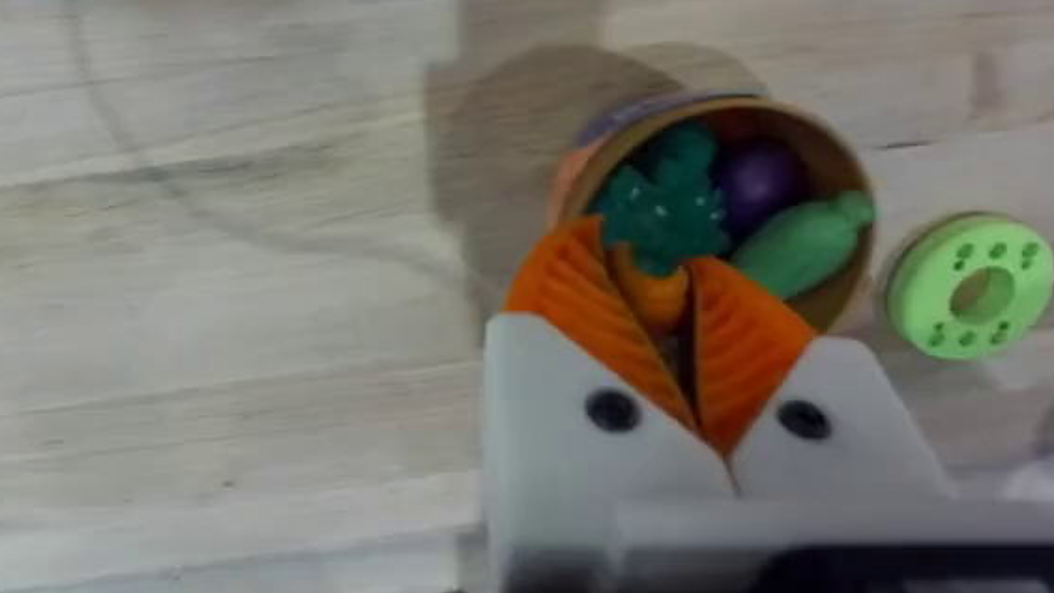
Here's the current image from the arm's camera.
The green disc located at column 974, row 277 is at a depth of 39.5 cm.
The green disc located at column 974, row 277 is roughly 8.7 cm across.
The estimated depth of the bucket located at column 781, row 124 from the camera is 30.5 cm.
